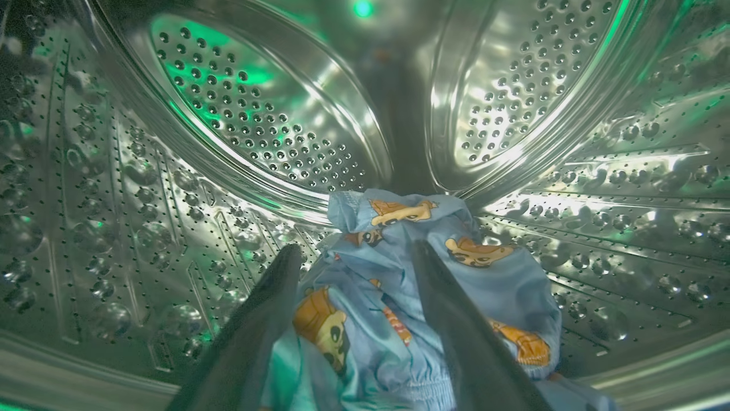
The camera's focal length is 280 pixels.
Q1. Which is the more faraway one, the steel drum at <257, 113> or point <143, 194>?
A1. steel drum at <257, 113>

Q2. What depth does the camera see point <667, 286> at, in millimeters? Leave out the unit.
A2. 188

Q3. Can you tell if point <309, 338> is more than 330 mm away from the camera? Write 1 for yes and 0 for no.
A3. 0

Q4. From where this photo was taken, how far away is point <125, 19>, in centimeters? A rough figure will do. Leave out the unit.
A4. 25

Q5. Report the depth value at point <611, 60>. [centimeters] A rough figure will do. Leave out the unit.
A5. 27

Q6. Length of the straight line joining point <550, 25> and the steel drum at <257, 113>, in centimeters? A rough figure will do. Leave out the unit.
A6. 31

